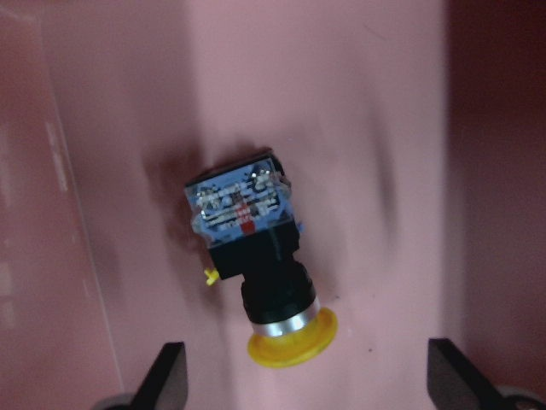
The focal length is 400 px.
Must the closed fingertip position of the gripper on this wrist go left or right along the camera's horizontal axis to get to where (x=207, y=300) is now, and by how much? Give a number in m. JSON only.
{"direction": "left", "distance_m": 0.042}

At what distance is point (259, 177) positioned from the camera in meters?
0.140

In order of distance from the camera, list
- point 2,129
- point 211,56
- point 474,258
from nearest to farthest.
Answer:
point 2,129, point 211,56, point 474,258

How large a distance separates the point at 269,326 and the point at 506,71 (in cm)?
13.6

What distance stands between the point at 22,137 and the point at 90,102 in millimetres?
28

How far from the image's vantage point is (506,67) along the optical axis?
0.155 m

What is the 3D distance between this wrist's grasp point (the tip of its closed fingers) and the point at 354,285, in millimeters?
38

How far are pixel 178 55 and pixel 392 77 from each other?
84mm

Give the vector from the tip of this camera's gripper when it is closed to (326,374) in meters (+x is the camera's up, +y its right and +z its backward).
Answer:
(-0.024, 0.013, -0.032)

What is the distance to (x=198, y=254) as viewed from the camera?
0.569ft

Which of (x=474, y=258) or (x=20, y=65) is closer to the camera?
(x=20, y=65)

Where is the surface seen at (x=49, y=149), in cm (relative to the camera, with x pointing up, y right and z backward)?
(2.2, -8.8, -15.5)

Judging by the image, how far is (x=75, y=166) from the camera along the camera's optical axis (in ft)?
0.533

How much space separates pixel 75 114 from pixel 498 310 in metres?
0.203

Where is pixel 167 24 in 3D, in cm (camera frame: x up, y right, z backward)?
(6.9, -4.0, -15.0)

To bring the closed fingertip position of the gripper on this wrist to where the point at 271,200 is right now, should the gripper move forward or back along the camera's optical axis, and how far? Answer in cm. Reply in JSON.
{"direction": "back", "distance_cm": 2.0}

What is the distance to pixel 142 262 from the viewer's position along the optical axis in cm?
17.4

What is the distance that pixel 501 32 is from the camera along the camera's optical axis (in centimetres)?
15.2

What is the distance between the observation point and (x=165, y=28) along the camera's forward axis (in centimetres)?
15.1

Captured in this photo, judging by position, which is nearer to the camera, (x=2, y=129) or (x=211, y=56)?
(x=2, y=129)

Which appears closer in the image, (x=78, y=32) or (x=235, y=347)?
(x=78, y=32)

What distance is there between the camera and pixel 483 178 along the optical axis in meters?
0.167

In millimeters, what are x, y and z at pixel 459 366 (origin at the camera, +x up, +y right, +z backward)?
(-50, 57, -122)

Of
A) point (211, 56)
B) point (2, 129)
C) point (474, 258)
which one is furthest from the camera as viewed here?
point (474, 258)

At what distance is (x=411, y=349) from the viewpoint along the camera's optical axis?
18.8 centimetres

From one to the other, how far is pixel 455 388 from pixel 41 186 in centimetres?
16.0

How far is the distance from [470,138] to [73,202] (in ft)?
0.545
